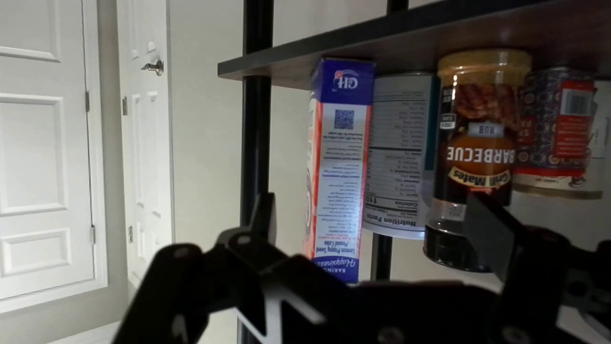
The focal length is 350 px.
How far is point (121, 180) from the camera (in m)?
2.08
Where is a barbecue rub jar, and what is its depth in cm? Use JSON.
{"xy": [479, 138], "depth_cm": 21.7}
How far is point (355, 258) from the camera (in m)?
0.28
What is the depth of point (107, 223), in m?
2.05
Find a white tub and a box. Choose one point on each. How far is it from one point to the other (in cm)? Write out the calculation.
White tub: pixel (399, 158), depth ≈ 28.7 cm
Box: pixel (340, 167), depth ≈ 26.1 cm
Offset across the image ≈ 5.1 cm
Depth offset = 28.7 − 26.1 = 2.6 cm
Distance = √(offset across the image² + depth offset²) = √(5.1² + 2.6²) = 5.7 cm
